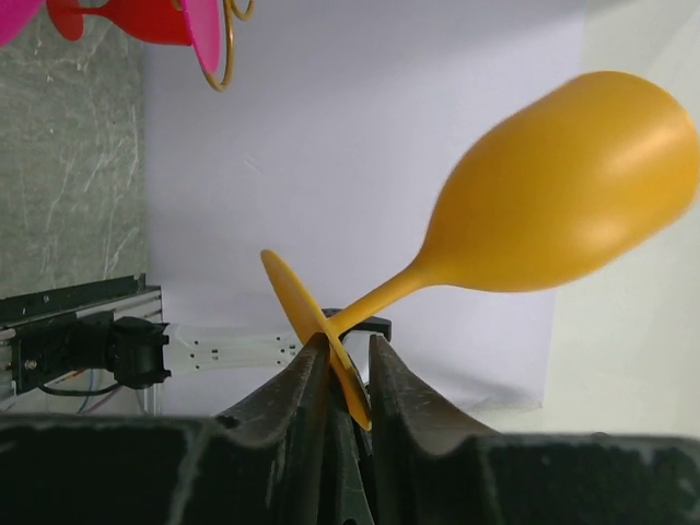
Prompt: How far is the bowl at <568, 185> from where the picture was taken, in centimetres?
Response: Approx. 15.6 centimetres.

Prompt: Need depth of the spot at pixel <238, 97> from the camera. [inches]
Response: Approx. 33.4 inches.

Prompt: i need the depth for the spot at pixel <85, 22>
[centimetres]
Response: Approx. 63.2 centimetres.

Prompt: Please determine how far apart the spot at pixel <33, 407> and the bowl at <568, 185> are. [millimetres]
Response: Approx. 645 millimetres.

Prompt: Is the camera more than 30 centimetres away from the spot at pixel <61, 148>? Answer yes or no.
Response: Yes.

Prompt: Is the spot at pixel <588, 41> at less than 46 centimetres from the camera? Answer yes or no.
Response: No.

